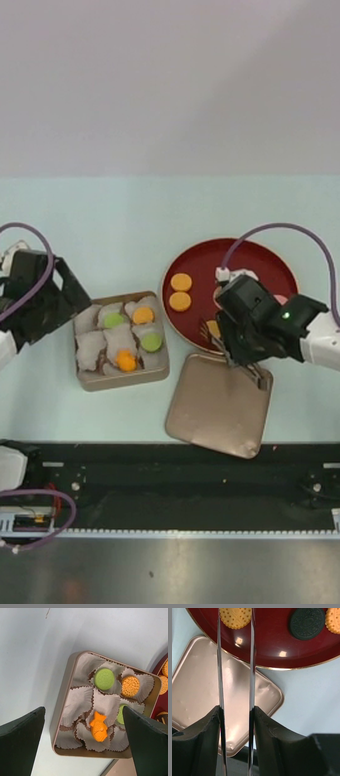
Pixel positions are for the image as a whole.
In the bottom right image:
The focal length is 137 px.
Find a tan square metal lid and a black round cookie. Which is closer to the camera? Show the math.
Tan square metal lid: pixel (191, 699), depth ≈ 25.6 cm
Black round cookie: pixel (307, 622), depth ≈ 18.2 cm
Compare the depths: 18.2 < 25.6
Answer: black round cookie
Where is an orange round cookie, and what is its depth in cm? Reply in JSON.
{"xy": [235, 617], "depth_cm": 18.9}
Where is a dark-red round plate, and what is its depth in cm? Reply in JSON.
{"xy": [275, 643], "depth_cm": 20.6}
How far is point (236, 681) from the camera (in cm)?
23.7
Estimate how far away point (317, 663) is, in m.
0.191
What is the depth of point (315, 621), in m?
0.181
